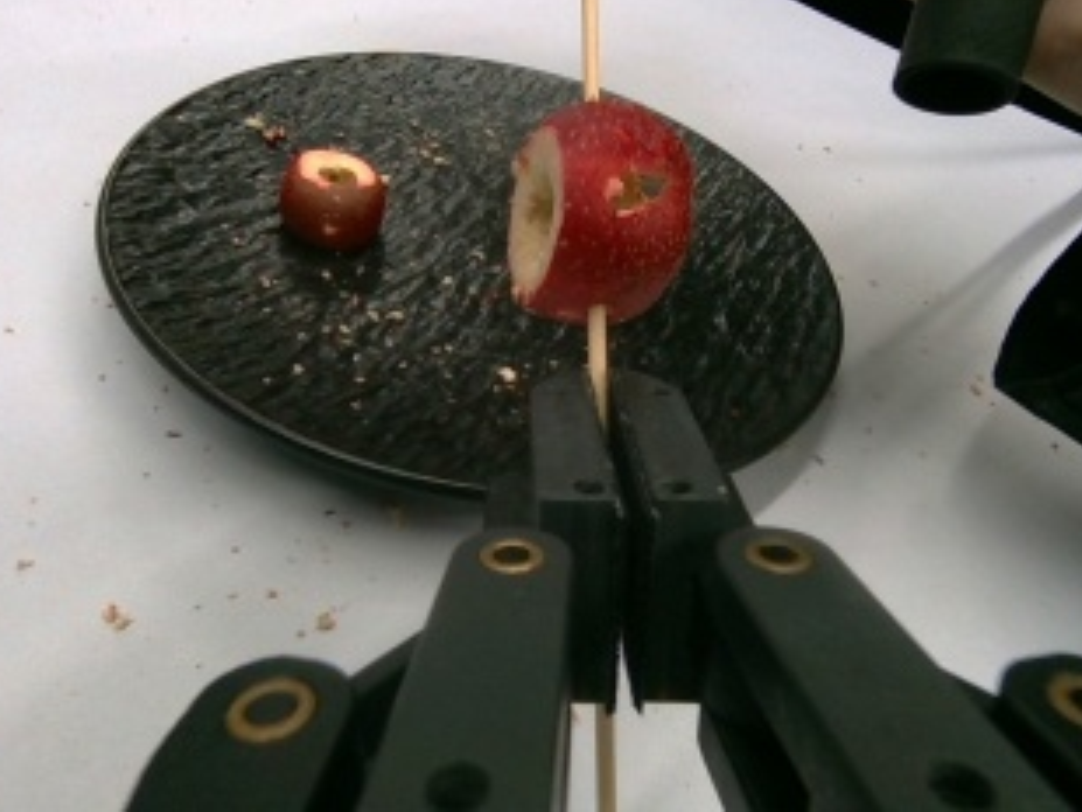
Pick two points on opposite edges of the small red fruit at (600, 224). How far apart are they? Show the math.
Actual size ≈ 2.3 cm
Edges: (600, 103), (600, 302)
Size in the image = 302 - 103 = 199 px
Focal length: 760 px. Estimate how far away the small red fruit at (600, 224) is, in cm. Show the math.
Distance = focal length * actual size / size in the image = 760 * 2.3 / 199 = 8.8 cm
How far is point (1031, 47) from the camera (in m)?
0.151
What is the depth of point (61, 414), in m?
0.171
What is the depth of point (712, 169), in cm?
27.4
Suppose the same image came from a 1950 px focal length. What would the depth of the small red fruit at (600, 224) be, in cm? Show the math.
Distance = focal length * actual size / size in the image = 1950 * 2.3 / 199 = 22.5 cm
